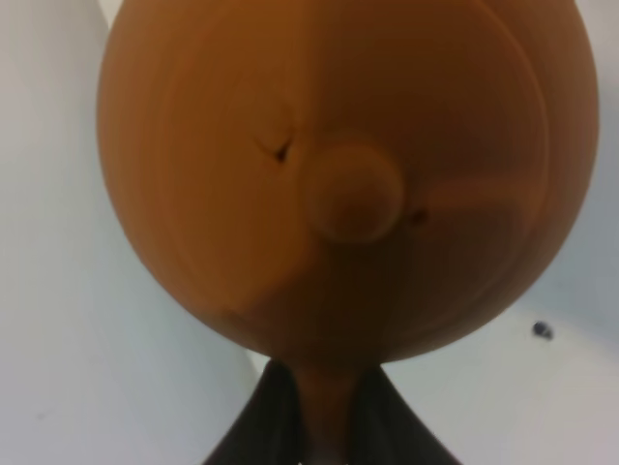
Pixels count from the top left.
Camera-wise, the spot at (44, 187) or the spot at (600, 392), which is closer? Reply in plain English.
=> Should be the spot at (600, 392).
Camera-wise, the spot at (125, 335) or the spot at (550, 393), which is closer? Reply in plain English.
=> Should be the spot at (550, 393).
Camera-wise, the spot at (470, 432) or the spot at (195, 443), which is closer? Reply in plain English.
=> Should be the spot at (470, 432).
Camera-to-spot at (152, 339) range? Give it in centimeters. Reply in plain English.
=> The depth is 32.0 cm.
